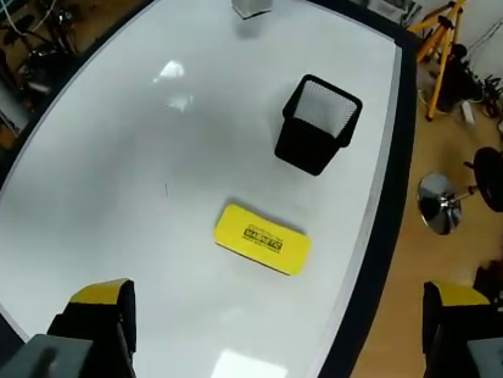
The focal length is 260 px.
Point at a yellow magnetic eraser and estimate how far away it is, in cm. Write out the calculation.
Pixel: (261, 240)
Edges: (218, 221), (306, 259)
Apparent span = √((306 - 218)² + (259 - 221)²) = 96 px
Physical span ≈ 11.0 cm
Depth = focal length · physical span / apparent span = 260 · 11.0 / 96 = 29.8 cm
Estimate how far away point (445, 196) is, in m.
1.277
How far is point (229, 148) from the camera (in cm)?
35.0
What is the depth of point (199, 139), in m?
0.347
